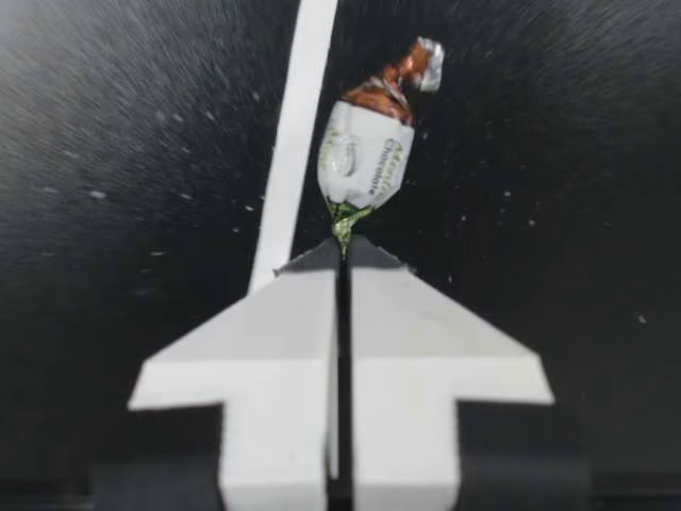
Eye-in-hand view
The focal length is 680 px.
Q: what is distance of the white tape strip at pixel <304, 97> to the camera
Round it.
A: ~18 cm
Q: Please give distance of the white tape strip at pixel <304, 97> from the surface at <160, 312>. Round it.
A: ~7 cm
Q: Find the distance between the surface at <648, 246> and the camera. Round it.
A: ~21 cm
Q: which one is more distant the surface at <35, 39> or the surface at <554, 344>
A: the surface at <554, 344>
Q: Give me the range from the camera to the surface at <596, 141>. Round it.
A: ~19 cm
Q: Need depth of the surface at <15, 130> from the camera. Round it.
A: ~18 cm
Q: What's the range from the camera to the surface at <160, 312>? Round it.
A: ~20 cm
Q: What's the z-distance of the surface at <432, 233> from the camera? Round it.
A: ~20 cm
